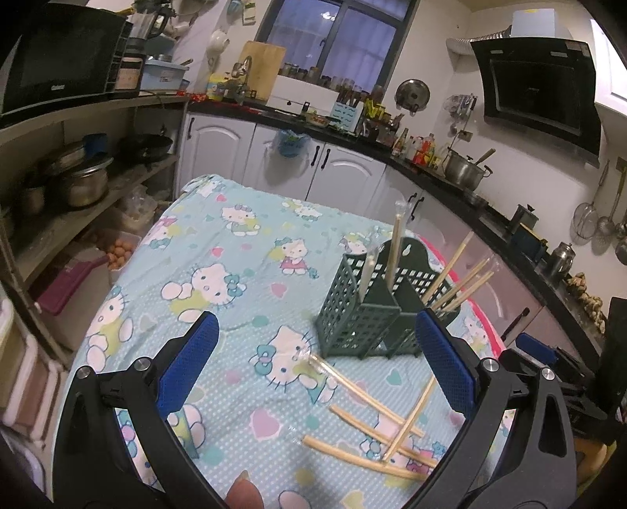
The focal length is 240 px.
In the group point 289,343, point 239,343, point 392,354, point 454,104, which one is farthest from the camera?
point 454,104

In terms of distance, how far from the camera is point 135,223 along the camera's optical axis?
84.3 centimetres

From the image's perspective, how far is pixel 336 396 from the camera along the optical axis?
24.6 cm

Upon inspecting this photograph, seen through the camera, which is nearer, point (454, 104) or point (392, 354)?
point (392, 354)

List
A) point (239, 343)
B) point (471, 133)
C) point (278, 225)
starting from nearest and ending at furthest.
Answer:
point (239, 343) < point (278, 225) < point (471, 133)

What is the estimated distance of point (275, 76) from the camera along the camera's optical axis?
4.706 ft

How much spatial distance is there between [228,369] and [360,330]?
0.159 meters

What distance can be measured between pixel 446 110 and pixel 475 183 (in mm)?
978

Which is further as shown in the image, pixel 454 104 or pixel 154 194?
pixel 454 104

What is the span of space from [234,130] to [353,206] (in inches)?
33.94

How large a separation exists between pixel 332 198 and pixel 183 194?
3.495ft

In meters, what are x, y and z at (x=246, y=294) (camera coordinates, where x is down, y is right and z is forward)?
(0.066, -0.097, 0.341)

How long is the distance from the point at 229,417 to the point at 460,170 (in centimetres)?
134.9

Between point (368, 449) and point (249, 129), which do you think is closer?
point (368, 449)

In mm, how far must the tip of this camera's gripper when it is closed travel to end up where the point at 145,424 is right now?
103

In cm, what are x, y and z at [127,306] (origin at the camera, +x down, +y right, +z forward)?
(7.4, -24.1, 24.0)

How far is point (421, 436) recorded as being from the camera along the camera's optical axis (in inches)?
8.38

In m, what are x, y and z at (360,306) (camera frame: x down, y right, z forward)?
(0.060, 0.049, 0.245)

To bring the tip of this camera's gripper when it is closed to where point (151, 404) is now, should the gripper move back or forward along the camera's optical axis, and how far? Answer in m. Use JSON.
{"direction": "back", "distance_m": 0.085}

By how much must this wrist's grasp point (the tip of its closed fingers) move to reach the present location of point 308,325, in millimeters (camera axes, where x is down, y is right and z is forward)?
(73, -7, 201)

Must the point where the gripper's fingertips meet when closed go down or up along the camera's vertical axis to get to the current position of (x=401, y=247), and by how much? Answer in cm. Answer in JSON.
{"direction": "up", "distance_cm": 3.8}

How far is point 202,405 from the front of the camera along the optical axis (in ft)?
0.614

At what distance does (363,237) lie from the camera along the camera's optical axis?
2.049 feet

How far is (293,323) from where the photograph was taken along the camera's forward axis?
32.6 cm

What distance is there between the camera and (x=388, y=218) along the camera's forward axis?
129.0 centimetres

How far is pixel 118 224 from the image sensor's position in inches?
31.50

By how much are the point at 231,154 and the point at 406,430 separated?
1404 millimetres
